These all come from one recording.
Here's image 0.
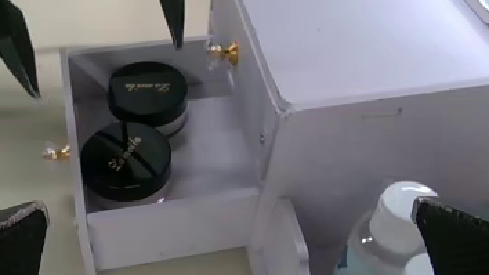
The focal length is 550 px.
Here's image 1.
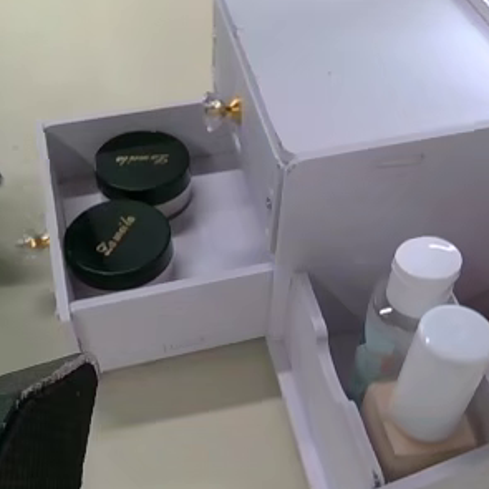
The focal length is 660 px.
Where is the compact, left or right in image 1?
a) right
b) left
b)

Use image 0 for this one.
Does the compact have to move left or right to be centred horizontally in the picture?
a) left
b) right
b)

